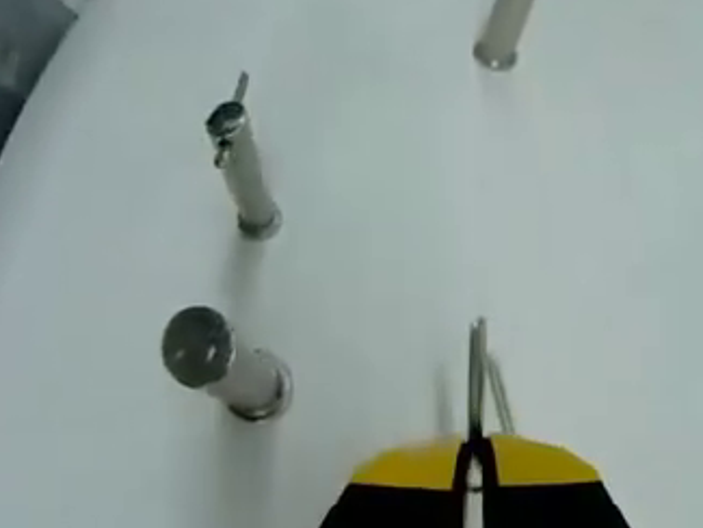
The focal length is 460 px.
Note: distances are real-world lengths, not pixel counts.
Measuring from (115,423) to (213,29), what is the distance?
0.693ft

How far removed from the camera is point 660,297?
0.564 ft

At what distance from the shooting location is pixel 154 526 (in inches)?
5.51

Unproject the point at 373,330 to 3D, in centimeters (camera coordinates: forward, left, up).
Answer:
(17.0, -0.8, -2.4)

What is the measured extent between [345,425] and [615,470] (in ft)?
0.347

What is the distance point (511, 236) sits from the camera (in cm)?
18.4

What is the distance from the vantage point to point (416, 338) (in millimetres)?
168

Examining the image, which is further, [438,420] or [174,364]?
[438,420]

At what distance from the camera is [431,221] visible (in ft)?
0.614

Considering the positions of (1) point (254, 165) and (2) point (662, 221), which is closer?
(1) point (254, 165)

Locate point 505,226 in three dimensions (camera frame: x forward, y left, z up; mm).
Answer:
(187, -65, 16)

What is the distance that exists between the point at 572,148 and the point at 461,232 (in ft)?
0.261

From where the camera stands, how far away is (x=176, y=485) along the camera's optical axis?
147mm

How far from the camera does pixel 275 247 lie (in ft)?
0.600

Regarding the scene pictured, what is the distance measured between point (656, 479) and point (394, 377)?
0.116 meters

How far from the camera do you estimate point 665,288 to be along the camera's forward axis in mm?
173

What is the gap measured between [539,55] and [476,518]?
24.3 centimetres

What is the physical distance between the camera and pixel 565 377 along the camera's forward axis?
0.160 meters

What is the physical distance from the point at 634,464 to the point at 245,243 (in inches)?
7.09

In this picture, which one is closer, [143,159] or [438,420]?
[438,420]

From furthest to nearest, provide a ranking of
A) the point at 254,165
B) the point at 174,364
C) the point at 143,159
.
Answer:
the point at 143,159 > the point at 254,165 > the point at 174,364

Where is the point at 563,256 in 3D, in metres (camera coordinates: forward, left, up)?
(0.180, -0.090, 0.003)

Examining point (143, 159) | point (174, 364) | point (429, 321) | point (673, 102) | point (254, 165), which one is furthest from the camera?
point (673, 102)
